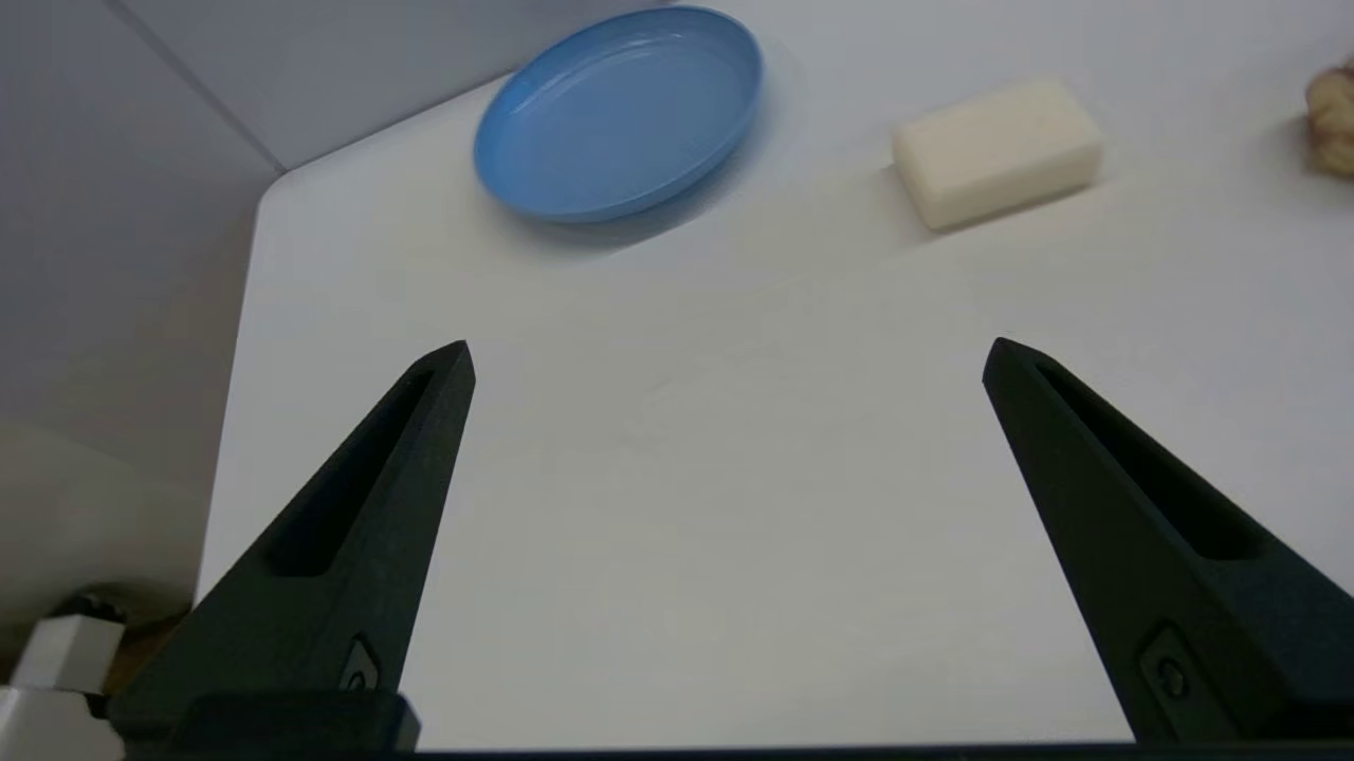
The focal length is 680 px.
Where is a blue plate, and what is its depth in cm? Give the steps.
Pixel: (618, 117)
Endpoints: (478, 173), (760, 60)
Apparent size = sqrt((760 - 478)^2 + (173 - 60)^2) = 304 px
Physical size: about 19.8 cm
Distance = focal length * physical size / apparent size = 680 * 19.8 / 304 = 44.3 cm
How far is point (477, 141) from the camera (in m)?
0.464
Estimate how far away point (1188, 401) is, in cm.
27.4
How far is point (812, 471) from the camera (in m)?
0.305
